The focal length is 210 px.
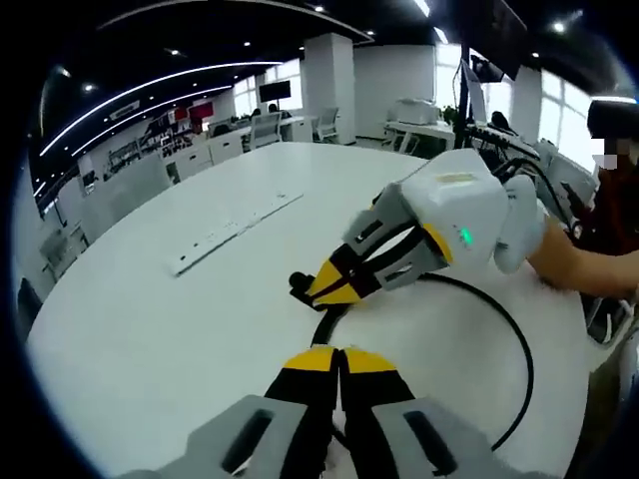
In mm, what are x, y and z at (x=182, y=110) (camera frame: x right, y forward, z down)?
(-4248, 3775, -3800)

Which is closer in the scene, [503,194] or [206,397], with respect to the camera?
[503,194]

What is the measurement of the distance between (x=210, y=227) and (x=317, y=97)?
4.060 m

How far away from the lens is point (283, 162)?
24.87 inches

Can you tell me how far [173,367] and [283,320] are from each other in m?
0.137

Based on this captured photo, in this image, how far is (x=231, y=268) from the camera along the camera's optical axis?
25.7 centimetres

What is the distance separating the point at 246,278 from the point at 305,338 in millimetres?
112

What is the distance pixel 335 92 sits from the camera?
305.7 cm

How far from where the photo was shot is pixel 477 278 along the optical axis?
22.1 cm

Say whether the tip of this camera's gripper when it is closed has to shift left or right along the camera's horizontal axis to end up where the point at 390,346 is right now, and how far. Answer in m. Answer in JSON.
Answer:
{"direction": "right", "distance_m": 0.053}

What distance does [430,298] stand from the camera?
207 mm

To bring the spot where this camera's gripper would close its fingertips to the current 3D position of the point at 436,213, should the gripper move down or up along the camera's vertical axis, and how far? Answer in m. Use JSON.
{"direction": "up", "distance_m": 0.067}

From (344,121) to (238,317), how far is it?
13.718 feet

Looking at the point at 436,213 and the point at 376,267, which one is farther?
the point at 376,267

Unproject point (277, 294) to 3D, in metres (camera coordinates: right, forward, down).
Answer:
(-0.063, 0.223, 0.053)

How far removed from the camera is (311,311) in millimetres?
205

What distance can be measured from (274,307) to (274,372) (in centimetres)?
7.2

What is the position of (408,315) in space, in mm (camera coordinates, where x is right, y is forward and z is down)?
(74, 194, 69)

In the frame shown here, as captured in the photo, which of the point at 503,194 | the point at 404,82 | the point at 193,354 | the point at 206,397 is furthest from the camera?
the point at 404,82

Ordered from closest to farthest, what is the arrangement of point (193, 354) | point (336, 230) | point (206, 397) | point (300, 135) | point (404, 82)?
point (206, 397)
point (193, 354)
point (336, 230)
point (300, 135)
point (404, 82)

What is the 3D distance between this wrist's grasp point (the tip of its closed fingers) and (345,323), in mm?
73

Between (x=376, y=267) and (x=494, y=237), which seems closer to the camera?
(x=494, y=237)

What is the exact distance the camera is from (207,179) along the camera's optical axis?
599 mm

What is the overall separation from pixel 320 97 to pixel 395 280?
13.743ft

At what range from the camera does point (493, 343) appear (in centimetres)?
15.1

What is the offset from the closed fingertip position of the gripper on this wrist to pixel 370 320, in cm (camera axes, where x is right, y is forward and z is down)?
(3.8, 6.9, 2.1)

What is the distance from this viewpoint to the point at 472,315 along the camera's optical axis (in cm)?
18.2
